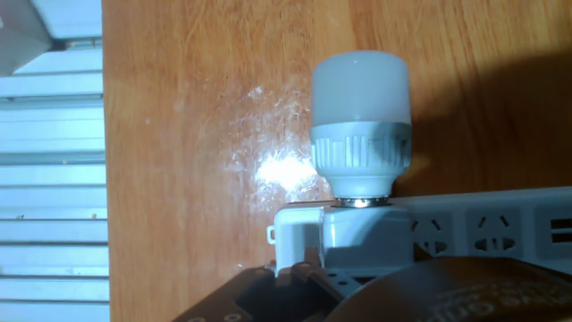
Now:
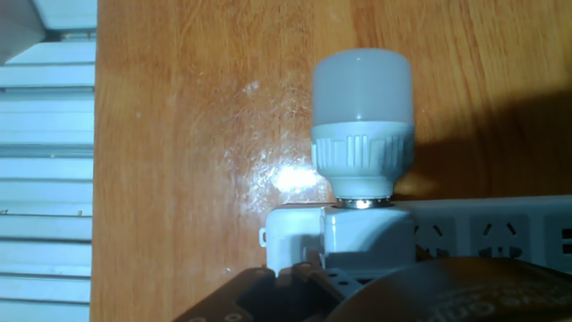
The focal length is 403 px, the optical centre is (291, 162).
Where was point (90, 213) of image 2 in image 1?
[105, 216]
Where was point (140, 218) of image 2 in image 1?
[154, 220]
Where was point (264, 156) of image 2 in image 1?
[270, 158]
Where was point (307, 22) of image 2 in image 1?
[308, 27]
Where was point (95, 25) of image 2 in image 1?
[100, 34]
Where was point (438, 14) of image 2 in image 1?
[433, 17]
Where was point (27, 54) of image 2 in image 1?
[34, 63]
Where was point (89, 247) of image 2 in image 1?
[106, 249]
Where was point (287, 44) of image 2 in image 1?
[289, 49]
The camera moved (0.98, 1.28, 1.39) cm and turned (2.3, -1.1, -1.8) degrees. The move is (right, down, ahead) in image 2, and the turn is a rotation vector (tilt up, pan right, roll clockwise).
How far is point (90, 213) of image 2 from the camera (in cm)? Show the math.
Match in image 1: (105, 216)
Lens distortion: small
Without the rotation = (105, 216) rotated by (-2.3, 1.1, 1.8) degrees = (111, 226)
Shift in x = 111 − 90 = 21 px
Pixels from centre = 111 − 291 = -180 px
Depth = (focal length × move right − pixels from centre × move ahead) / shift = (403 × 0.98 − (-180) × 1.39) / 21 = (394.94 − (-250.2)) / 21 = 645.14 / 21 = 30.7 cm
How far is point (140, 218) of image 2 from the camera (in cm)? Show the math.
Match in image 1: (154, 220)
Lens distortion: small
Without the rotation = (154, 220) rotated by (-2.3, 1.1, 1.8) degrees = (160, 232)
Shift in x = 160 − 140 = 20 px
Pixels from centre = 160 − 291 = -131 px
Depth = (focal length × move right − pixels from centre × move ahead) / shift = (403 × 0.98 − (-131) × 1.39) / 20 = (394.94 − (-182.09)) / 20 = 577.03 / 20 = 28.9 cm
